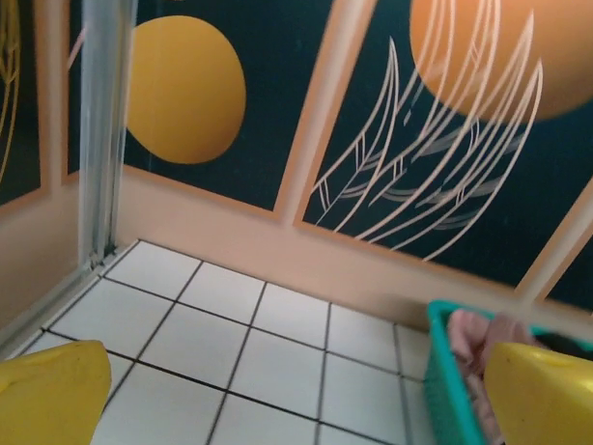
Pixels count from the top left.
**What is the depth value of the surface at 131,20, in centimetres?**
42.8cm.

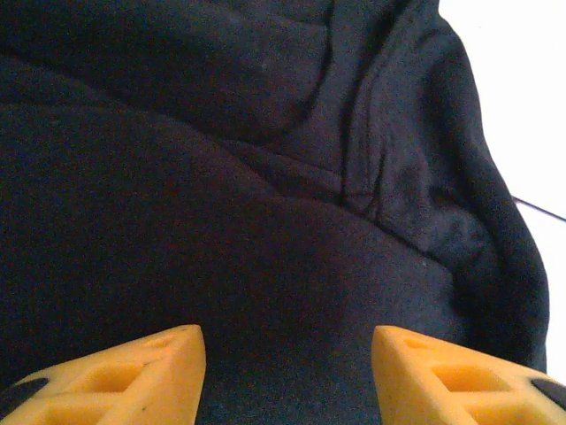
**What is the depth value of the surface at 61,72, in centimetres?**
12.2cm.

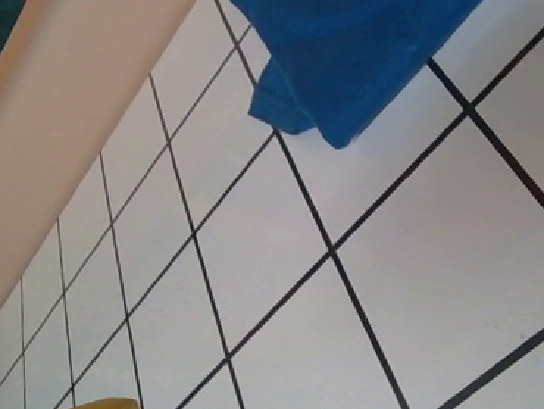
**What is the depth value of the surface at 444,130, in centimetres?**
26.2cm.

